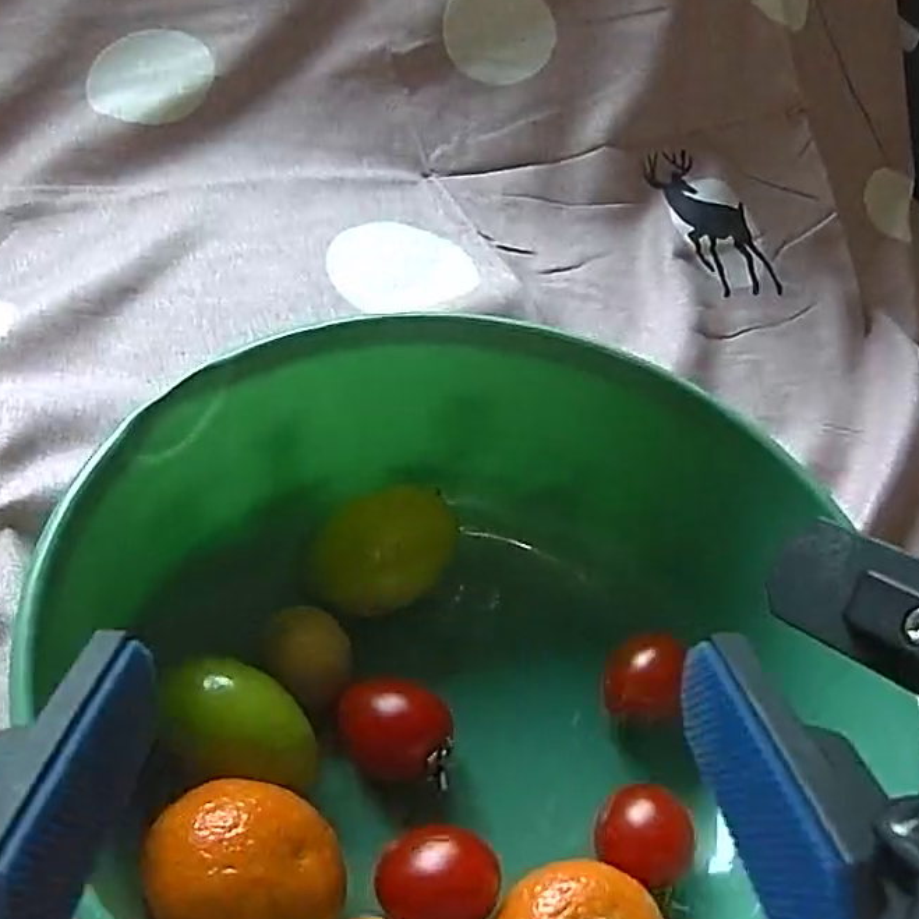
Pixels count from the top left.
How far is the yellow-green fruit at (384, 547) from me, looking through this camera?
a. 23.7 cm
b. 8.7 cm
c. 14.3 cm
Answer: a. 23.7 cm
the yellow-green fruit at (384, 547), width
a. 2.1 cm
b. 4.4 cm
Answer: b. 4.4 cm
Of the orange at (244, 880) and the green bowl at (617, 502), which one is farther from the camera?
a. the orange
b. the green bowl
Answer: b. the green bowl
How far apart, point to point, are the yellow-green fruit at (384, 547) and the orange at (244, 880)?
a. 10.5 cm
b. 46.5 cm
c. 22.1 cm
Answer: a. 10.5 cm
